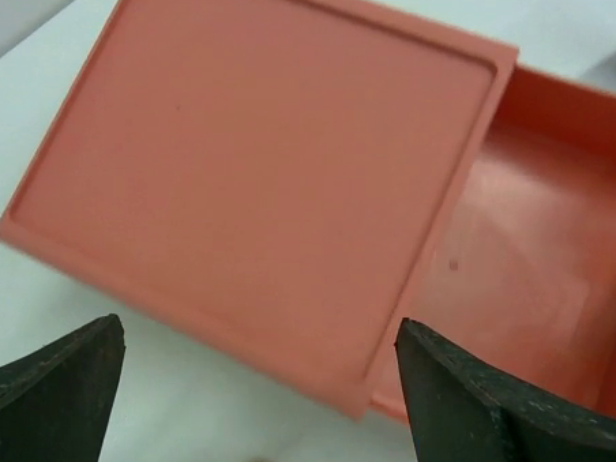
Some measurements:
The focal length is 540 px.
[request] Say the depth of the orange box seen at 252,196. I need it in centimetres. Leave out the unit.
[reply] 25.6
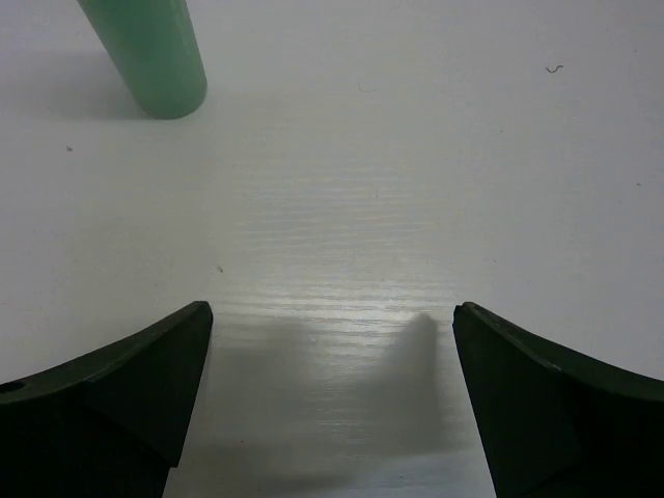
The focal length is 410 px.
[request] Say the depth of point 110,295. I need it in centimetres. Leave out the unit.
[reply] 14.6
